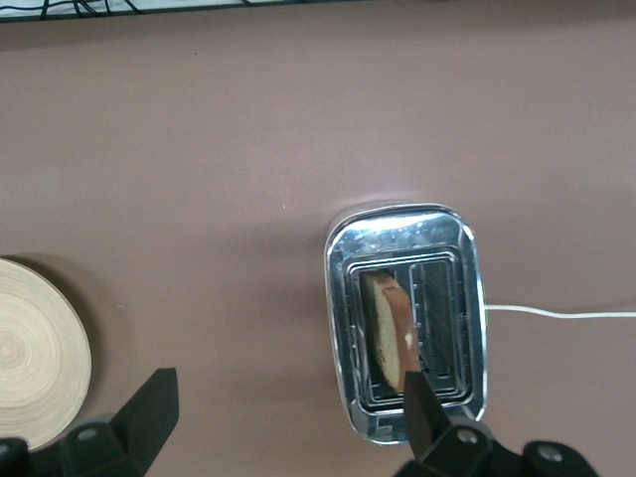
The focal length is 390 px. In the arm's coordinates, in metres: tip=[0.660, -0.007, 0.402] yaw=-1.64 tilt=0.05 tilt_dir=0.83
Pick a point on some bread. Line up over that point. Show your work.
Bread: at (394, 347)
Spot straight below the gripper: (321, 257)
Offset right in the picture ≈ 0.071 m
Offset up in the picture ≈ -0.055 m
Picture right, in the arm's axes = (cos(yaw), sin(yaw)) = (cos(-1.64), sin(-1.64)) = (-0.069, -0.998)
Picture up, in the arm's axes = (-sin(yaw), cos(yaw)) = (0.998, -0.069)
Move = offset right × picture right + offset up × picture up = 0.071 × (-0.069, -0.998) + (-0.055) × (0.998, -0.069) = (-0.060, -0.067) m
New position = tip + move = (0.660, -0.007) + (-0.060, -0.067) = (0.600, -0.074) m
Length of the move = √((-0.060)² + (-0.067)²) = 0.090 m
Lined up before the move (within 0.02 m)? 0.090 ≥ 0.02, so no
